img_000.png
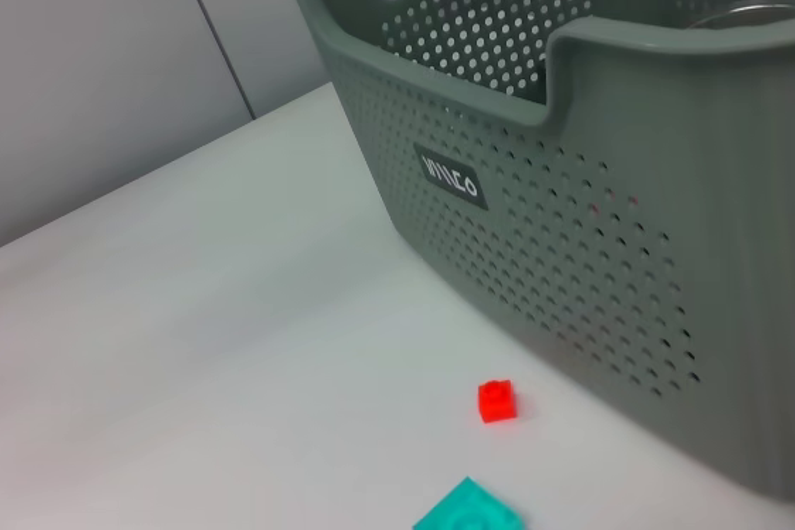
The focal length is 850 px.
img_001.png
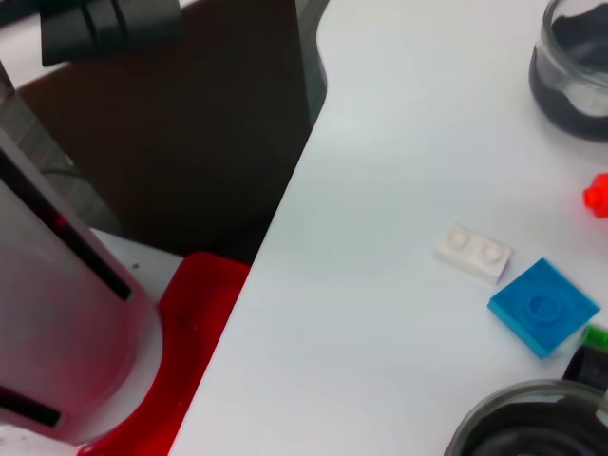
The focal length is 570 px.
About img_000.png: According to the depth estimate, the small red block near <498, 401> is 15.3 in from the camera.
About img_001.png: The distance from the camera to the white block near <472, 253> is 10.7 in.
